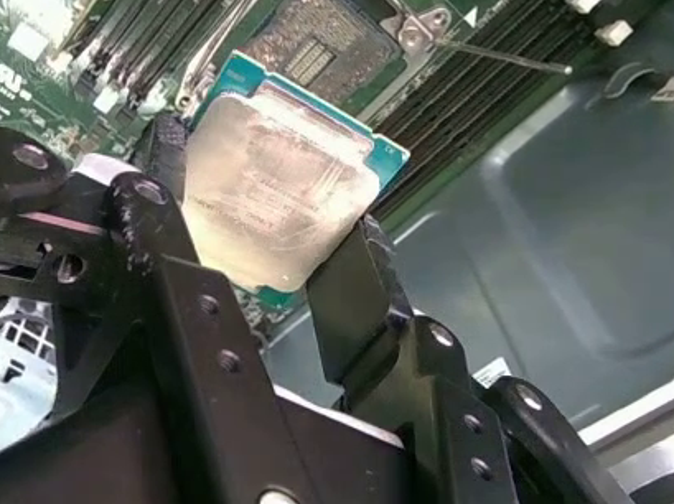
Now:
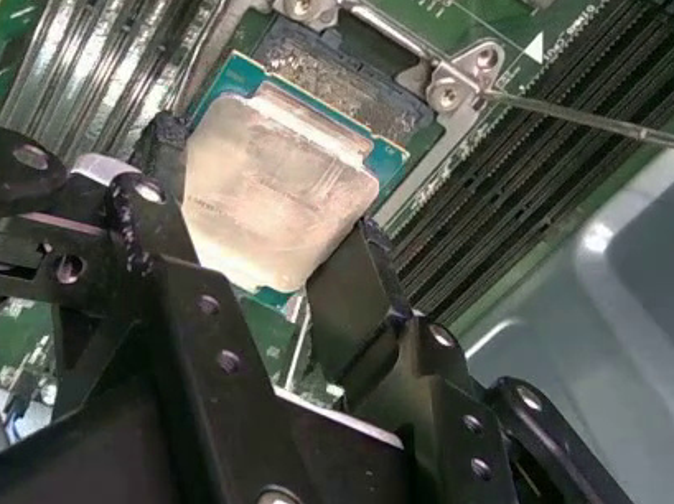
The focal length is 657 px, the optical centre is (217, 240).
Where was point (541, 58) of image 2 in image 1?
[474, 24]
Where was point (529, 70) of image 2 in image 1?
[466, 31]
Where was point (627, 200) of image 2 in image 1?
[519, 133]
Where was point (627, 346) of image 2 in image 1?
[504, 220]
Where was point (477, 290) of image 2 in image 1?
[413, 189]
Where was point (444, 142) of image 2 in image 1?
[404, 74]
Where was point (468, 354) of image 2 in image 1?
[401, 237]
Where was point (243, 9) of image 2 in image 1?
out of view
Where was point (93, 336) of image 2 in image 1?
on the gripper
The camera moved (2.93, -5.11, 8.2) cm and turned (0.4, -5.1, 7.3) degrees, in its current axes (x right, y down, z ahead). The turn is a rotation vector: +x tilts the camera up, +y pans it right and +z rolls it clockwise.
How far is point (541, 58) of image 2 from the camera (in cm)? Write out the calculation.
Same point in image 1: (474, 24)
Lens distortion: small
Without the rotation = (474, 24) rotated by (-0.4, 5.1, -7.3) degrees = (512, -15)
Disparity in y = -15 − 58 = -73 px
Pixels from centre = -15 − 240 = -255 px
Depth = (focal length × move down − pixels from centre × move ahead) / disparity = (657 × (-5.11) − (-255) × 8.2) / (-73) = (-3357.27 − (-2091)) / (-73) = -1266.27 / (-73) = 17.3 cm
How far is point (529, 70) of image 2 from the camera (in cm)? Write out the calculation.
Same point in image 1: (466, 31)
Lens distortion: small
Without the rotation = (466, 31) rotated by (-0.4, 5.1, -7.3) degrees = (505, -6)
Disparity in y = -6 − 70 = -76 px
Pixels from centre = -6 − 240 = -246 px
Depth = (focal length × move down − pixels from centre × move ahead) / disparity = (657 × (-5.11) − (-246) × 8.2) / (-76) = (-3357.27 − (-2017.2)) / (-76) = -1340.07 / (-76) = 17.6 cm
